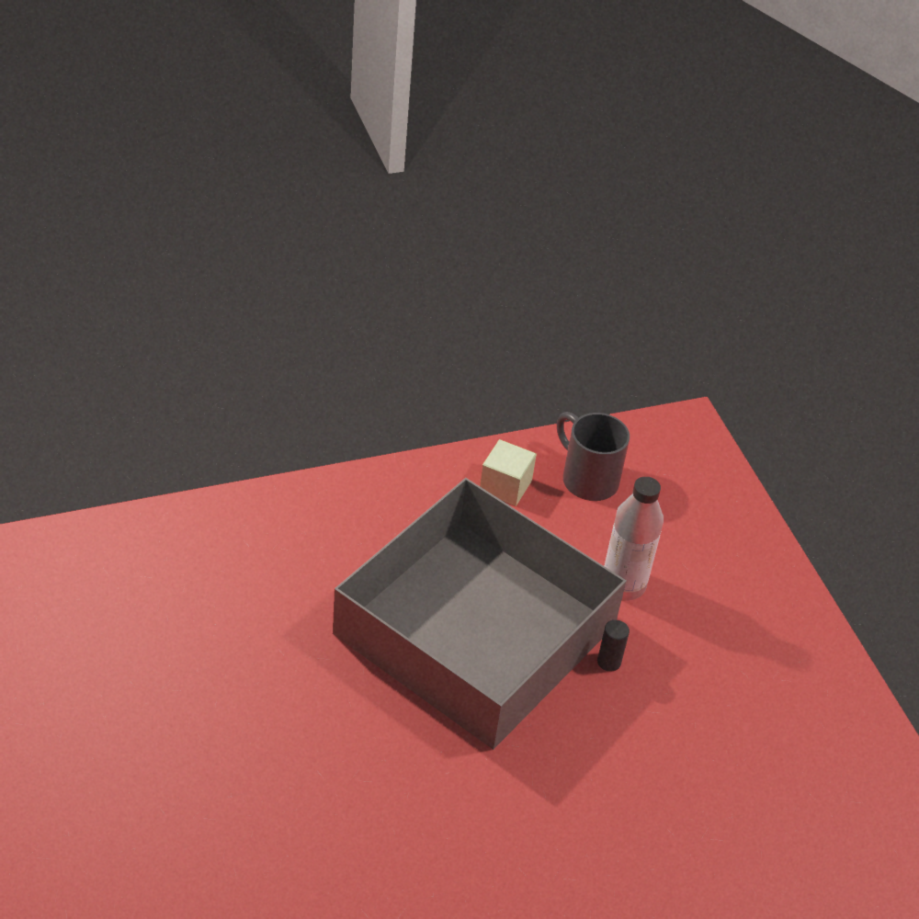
The cube near (507,471) appears at a camera distance of 6.4 feet.
The distance between the camera and the mug near (594,454) comes out to 6.4 feet.
Depth comparison of the point at (827,481) and the cylinder near (613,645): the farther is the point at (827,481).
Along the camera's viewing axis, the point at (538,424) is 10.4 feet out.
The bin near (477,610) sits 6.1 feet from the camera.
The segment joining the mug near (594,454) and the bin near (477,610) has a length of 0.8 feet.
Looking at the point at (364,406) and the point at (501,729), the camera sits closer to the point at (501,729).
The point at (59,848) is at a depth of 5.3 feet.
